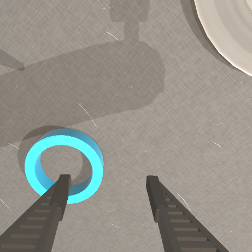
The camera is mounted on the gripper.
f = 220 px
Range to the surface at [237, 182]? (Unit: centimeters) about 32.7 cm
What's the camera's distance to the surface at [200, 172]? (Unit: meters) about 0.319 m
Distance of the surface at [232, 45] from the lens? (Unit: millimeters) about 249 mm
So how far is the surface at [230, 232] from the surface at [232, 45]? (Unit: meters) about 0.279 m
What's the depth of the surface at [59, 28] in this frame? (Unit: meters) about 0.247 m
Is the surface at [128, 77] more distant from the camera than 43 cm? no
